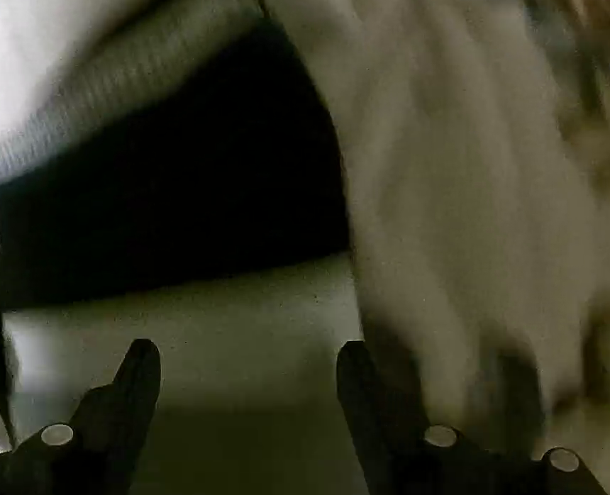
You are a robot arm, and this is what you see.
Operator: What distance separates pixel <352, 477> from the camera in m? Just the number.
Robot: 0.110
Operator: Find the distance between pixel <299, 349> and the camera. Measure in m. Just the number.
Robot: 0.113
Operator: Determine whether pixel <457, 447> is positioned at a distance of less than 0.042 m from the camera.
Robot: nope
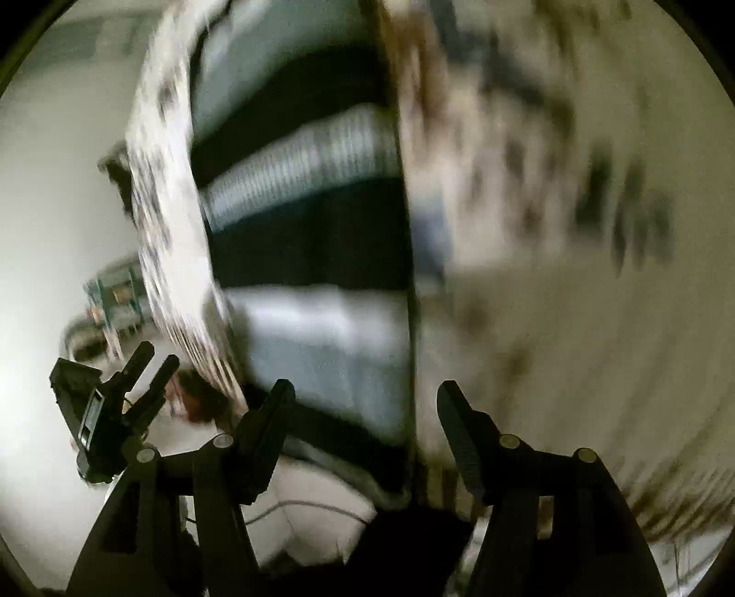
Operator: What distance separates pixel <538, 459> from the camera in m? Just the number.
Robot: 0.059
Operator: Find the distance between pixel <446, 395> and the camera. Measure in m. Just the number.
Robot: 0.101
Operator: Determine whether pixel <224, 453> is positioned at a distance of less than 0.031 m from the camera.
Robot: nope
